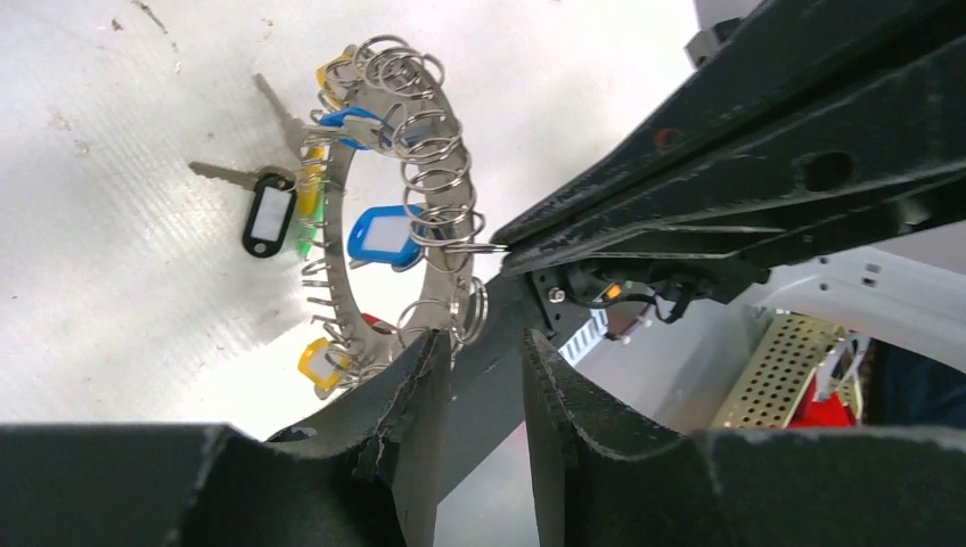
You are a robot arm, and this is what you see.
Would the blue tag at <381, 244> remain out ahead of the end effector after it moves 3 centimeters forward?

yes

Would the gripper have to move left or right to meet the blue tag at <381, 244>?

left

